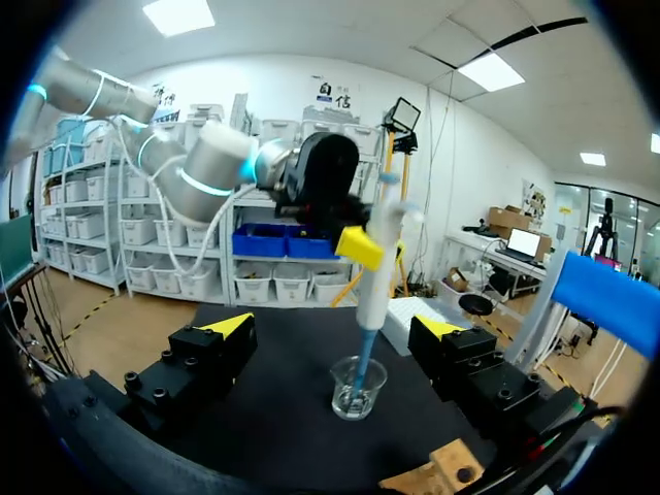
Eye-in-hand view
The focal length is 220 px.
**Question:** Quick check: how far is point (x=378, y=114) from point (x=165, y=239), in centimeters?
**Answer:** It comes to 244.8 centimeters.

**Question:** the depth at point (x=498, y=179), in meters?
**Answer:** Close to 2.591 meters.

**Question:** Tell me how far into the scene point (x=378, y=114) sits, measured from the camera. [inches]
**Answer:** 81.0 inches from the camera.

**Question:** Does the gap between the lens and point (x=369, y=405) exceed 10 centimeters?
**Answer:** Yes.

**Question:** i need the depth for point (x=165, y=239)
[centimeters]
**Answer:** Depth: 145.8 centimeters.

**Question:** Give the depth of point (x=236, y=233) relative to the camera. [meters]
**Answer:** It's roughly 1.666 meters from the lens.

